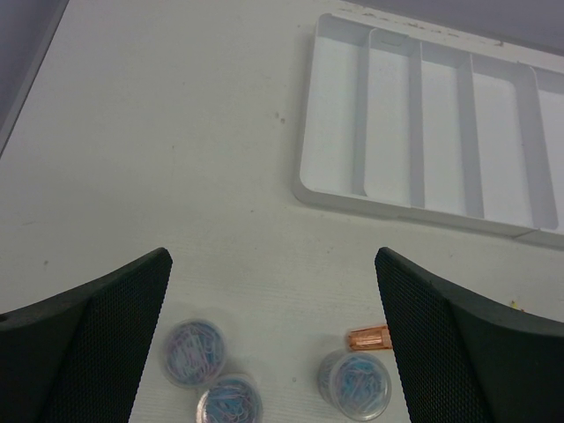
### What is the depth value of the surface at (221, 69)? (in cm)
It's 45.8 centimeters away.

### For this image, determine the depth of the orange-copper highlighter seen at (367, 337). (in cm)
Estimated at 37.3 centimeters.

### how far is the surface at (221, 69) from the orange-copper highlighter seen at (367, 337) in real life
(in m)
I get 0.383 meters.

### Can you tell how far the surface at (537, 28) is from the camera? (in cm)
About 57.3 centimeters from the camera.

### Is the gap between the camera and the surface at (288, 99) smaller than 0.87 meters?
yes

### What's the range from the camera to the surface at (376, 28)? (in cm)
It's about 47.9 centimeters away.

